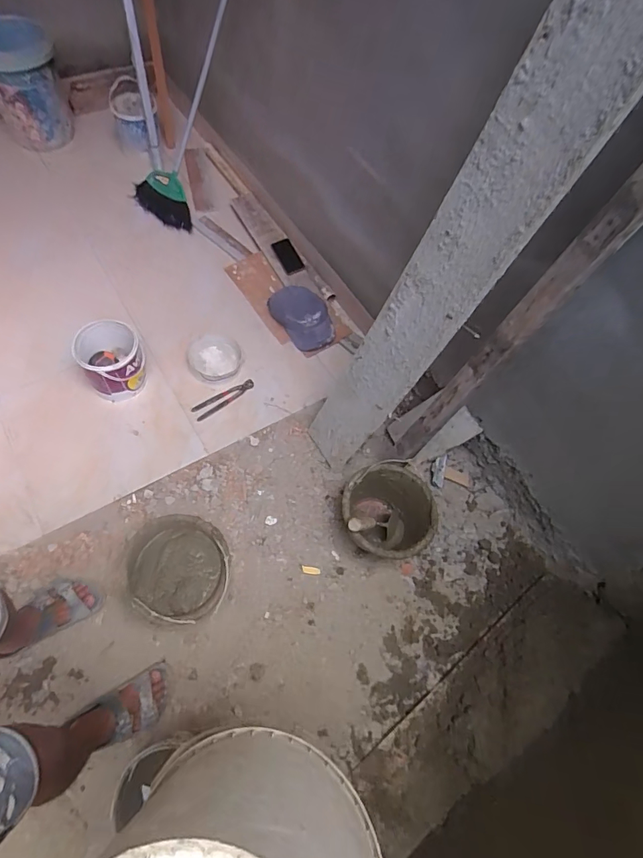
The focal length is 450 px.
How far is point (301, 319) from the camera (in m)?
1.496
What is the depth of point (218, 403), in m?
1.435
